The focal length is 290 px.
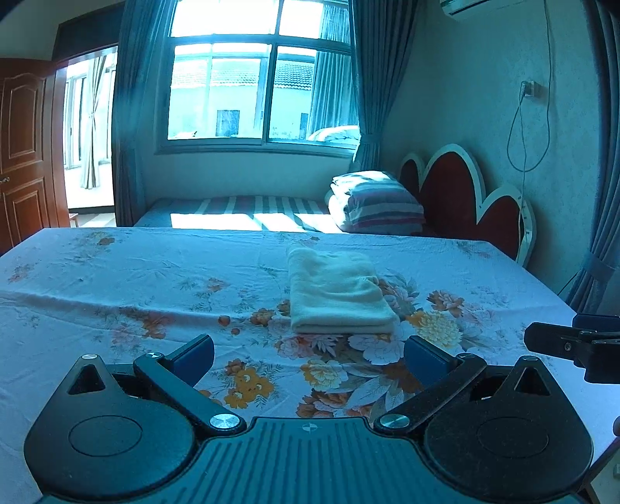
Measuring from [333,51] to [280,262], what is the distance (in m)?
2.086

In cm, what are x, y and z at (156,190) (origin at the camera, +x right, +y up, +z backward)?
(-122.1, 60.8, -200.9)

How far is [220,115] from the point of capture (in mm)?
2069

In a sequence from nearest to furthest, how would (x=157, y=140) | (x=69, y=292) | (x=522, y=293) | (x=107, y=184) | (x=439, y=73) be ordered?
(x=69, y=292), (x=522, y=293), (x=439, y=73), (x=157, y=140), (x=107, y=184)

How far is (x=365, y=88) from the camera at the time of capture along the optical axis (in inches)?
74.51

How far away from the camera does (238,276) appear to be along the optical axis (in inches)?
24.67

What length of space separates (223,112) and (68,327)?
2188mm

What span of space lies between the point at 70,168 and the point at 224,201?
302.2 centimetres

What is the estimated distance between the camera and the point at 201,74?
1.857m

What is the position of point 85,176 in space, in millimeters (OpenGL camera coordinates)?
(-3022, 1205, -2865)

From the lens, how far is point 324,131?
2.292m

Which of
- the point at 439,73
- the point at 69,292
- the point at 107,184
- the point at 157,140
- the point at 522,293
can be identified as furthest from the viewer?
the point at 107,184

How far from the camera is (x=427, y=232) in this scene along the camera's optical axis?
1.789m

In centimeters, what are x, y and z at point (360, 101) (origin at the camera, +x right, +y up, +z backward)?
(38.2, 126.8, -194.6)

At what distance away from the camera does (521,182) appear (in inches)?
44.04

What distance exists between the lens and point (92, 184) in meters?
2.921

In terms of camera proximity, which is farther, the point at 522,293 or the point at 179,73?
the point at 179,73

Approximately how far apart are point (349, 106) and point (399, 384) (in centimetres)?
234.7

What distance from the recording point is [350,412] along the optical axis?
35.9cm

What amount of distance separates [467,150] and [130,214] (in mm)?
2415

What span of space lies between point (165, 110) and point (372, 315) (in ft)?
7.430

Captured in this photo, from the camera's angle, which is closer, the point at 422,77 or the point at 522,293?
the point at 522,293

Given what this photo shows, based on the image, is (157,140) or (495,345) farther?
(157,140)
